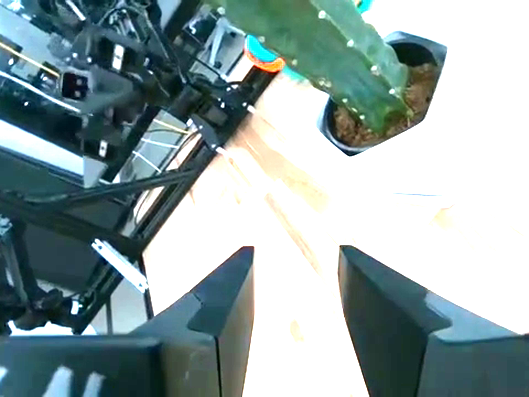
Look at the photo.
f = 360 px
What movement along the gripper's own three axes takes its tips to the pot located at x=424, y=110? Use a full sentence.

The hand-frame displacement from the fingertips to the pot located at x=424, y=110 is 12 centimeters to the right, 2 centimeters up and 21 centimeters forward.

